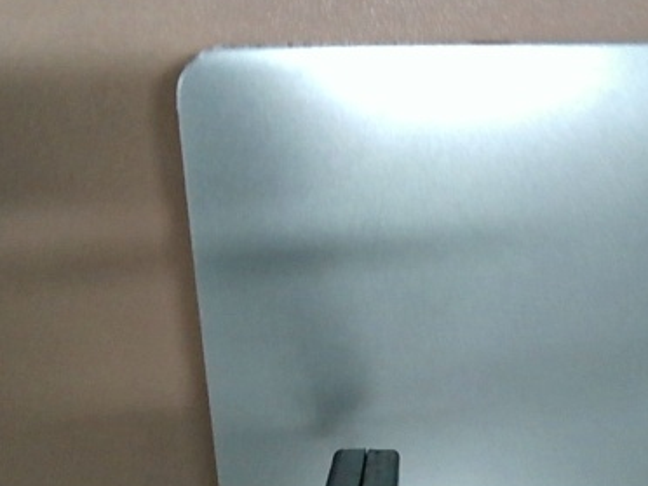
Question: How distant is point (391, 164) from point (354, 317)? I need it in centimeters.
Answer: 4.0 cm

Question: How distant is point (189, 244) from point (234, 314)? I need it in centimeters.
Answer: 2.0 cm

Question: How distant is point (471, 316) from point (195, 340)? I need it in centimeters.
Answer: 7.0 cm

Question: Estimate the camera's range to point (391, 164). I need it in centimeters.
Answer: 15.9 cm

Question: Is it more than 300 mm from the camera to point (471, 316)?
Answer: no

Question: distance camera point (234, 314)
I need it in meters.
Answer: 0.165 m

